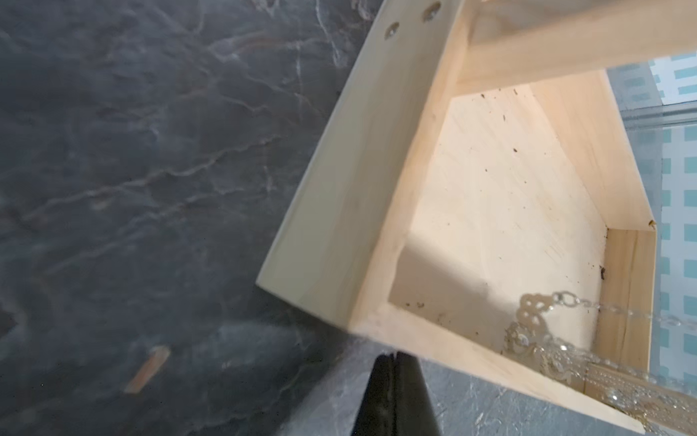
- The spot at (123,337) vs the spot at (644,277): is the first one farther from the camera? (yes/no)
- No
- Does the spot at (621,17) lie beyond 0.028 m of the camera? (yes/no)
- Yes
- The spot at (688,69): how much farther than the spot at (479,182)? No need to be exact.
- 0.32 m
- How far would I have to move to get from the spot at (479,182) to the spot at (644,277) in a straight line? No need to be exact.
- 0.23 m
